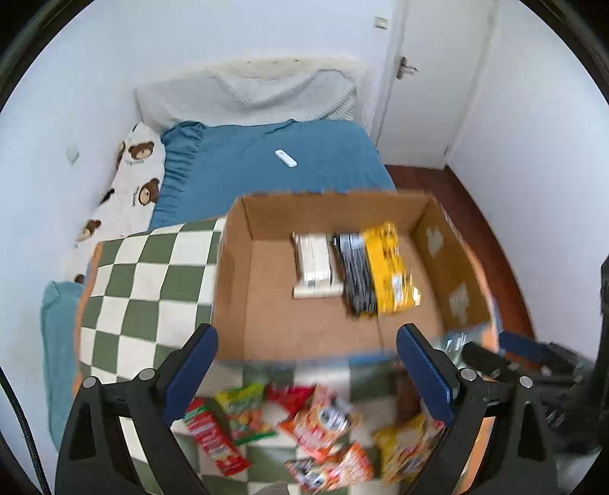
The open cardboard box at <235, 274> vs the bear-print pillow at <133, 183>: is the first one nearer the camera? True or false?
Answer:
true
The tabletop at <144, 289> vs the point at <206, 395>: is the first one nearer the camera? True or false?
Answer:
false
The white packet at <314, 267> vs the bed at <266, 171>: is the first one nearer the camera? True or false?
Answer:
true
